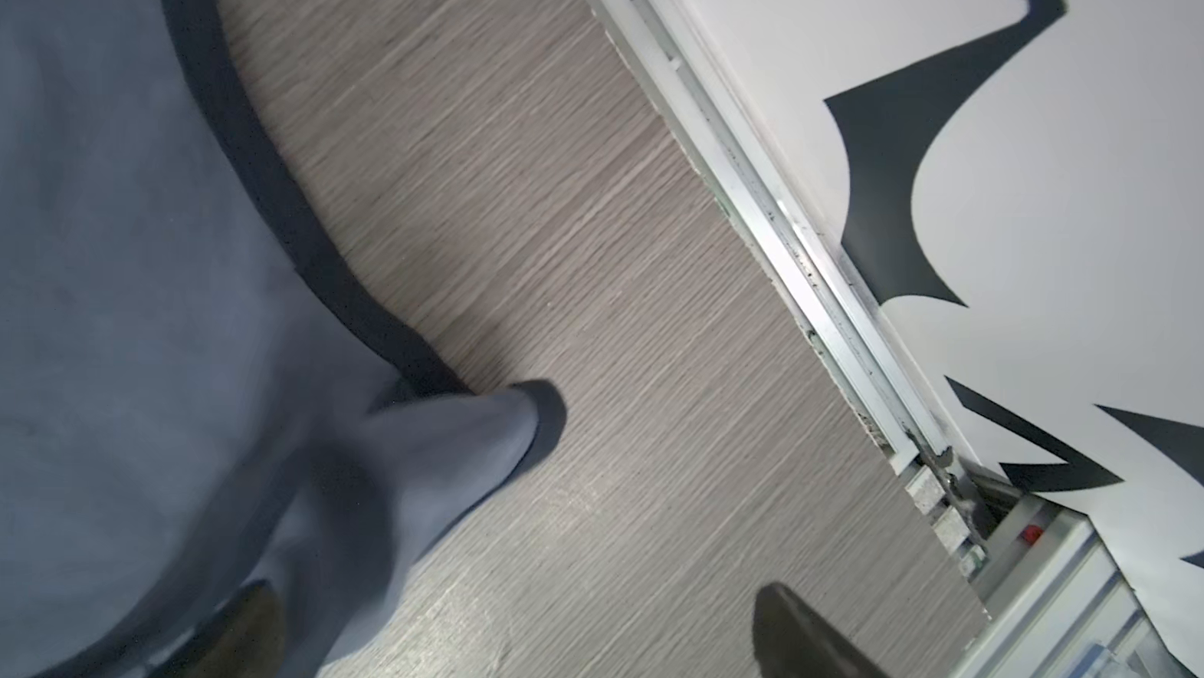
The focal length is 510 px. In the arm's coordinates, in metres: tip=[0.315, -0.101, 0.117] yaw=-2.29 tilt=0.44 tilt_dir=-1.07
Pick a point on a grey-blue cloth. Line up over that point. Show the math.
Grey-blue cloth: at (133, 413)
Where the gripper would land: (483, 453)
Gap right in the picture ≈ -0.118 m
Gap up in the picture ≈ 0.014 m
Picture right, in the arm's axes = (cos(yaw), sin(yaw)) = (cos(-2.29), sin(-2.29)) = (-0.659, -0.752)
Picture up, in the arm's axes = (-sin(yaw), cos(yaw)) = (0.752, -0.659)
Move = gap right × picture right + gap up × picture up = -0.118 × (-0.659, -0.752) + 0.014 × (0.752, -0.659) = (0.088, 0.080) m
Target = tip + move = (0.315, -0.101) + (0.088, 0.080) = (0.403, -0.021) m
Length of the move = √(0.088² + 0.080²) = 0.119 m
Lined up already (within 0.02 m)? 0.119 ≥ 0.02, so no
